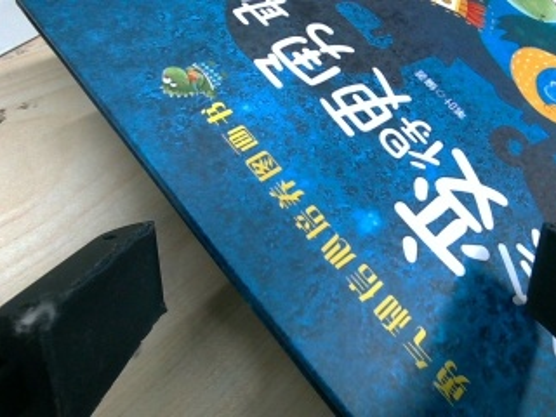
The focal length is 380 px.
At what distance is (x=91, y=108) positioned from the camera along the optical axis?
142mm

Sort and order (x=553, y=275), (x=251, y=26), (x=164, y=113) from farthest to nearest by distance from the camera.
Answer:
(x=251, y=26) → (x=164, y=113) → (x=553, y=275)

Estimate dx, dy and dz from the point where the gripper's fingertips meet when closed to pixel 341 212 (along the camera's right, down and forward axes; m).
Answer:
(-0.005, -0.006, -0.023)

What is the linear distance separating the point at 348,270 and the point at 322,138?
3.6cm

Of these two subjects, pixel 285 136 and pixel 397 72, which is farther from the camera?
pixel 397 72

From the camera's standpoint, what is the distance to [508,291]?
85 millimetres

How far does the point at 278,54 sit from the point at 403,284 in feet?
0.24

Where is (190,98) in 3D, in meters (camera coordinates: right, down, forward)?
(-0.022, -0.028, 0.098)

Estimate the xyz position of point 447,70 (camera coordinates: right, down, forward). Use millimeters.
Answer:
(60, -49, 127)

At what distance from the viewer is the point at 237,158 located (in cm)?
9.1

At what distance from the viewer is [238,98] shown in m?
0.10

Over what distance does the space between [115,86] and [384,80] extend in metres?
0.08

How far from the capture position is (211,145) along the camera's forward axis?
0.09 meters

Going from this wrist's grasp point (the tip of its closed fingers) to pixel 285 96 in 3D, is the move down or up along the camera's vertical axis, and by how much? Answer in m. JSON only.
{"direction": "up", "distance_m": 0.037}

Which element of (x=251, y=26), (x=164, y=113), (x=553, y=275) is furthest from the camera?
(x=251, y=26)

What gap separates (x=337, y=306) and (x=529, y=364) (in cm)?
4.5

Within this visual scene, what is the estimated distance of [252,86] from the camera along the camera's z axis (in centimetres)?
10.3

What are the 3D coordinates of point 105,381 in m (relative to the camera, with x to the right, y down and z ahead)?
(-0.029, 0.029, 0.066)

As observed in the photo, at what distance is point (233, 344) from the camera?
0.12 metres

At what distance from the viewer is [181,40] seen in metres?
0.11

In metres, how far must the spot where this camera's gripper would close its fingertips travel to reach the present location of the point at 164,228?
0.06

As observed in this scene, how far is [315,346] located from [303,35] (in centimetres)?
9.5

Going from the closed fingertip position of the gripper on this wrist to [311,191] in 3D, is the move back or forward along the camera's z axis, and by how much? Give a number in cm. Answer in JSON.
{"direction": "back", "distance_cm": 2.1}

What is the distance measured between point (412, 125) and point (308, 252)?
0.05 metres

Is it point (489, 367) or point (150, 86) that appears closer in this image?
point (489, 367)

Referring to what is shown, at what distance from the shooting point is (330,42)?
0.12m

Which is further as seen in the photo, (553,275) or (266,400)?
(266,400)
